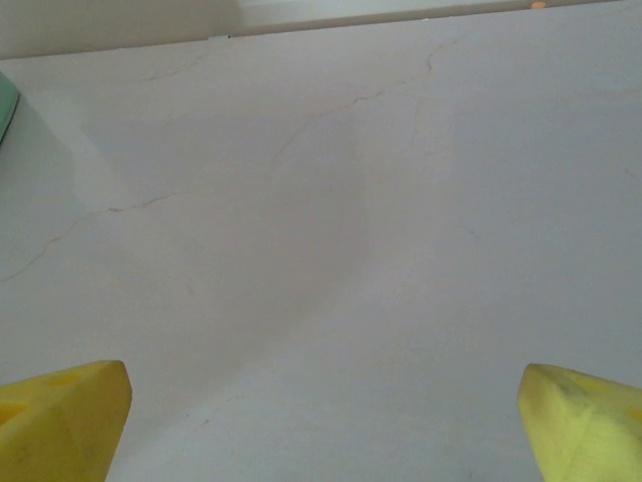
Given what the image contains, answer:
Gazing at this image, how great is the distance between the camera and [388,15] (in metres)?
0.37

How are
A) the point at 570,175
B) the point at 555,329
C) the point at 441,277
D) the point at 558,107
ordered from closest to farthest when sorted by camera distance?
1. the point at 555,329
2. the point at 441,277
3. the point at 570,175
4. the point at 558,107

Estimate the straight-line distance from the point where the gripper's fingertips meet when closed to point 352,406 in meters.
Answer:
0.08

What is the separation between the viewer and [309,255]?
0.21 meters

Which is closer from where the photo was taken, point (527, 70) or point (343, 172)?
point (343, 172)

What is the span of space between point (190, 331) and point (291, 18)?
1.102 ft

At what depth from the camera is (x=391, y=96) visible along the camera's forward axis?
11.33 inches

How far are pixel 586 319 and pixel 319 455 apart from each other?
12.6cm

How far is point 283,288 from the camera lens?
0.663 ft

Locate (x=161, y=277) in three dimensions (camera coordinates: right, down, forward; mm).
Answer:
(-88, 22, 220)

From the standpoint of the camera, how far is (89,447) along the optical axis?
0.08 meters

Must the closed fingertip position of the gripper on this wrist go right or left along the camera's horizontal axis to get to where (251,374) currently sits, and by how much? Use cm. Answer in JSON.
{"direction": "left", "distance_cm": 3.2}

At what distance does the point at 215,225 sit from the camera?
23.7cm

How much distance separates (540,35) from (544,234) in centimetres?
20.1

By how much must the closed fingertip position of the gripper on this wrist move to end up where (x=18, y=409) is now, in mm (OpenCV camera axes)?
(-56, -3, -23)

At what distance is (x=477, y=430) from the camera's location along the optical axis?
149 mm

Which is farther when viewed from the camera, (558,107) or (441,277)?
(558,107)

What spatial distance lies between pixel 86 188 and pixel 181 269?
0.12 meters

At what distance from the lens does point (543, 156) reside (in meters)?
0.23

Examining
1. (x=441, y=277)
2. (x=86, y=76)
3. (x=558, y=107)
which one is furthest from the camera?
(x=86, y=76)

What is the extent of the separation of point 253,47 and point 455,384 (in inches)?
13.46

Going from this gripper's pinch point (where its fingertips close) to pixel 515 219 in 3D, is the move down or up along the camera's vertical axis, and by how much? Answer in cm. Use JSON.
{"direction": "up", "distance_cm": 4.5}

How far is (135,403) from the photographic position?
0.18 m

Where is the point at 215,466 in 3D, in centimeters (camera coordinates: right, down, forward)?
(-4.1, 9.1, 15.7)

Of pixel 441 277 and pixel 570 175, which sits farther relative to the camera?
pixel 570 175

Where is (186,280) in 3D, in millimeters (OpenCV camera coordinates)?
(-72, 23, 216)

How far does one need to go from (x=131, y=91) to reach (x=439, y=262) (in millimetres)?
321
